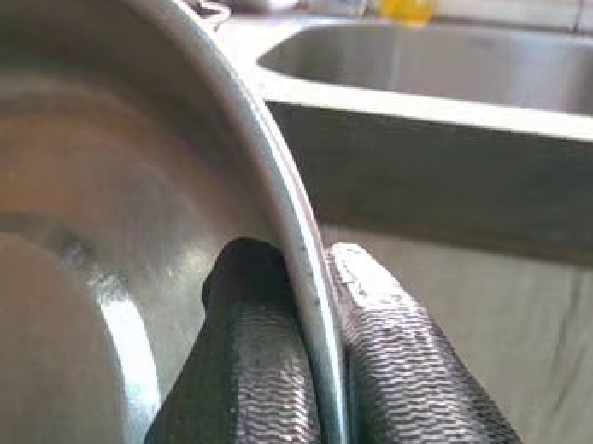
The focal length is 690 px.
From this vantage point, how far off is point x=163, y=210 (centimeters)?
Approximately 13.0 centimeters
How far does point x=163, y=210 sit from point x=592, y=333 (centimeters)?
Approximately 46.3 centimeters
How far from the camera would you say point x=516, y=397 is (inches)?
Approximately 21.9 inches
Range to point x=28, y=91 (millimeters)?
Approximately 143 millimeters
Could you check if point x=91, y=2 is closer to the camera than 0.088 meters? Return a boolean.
False
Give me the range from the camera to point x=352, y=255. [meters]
Approximately 0.088 meters
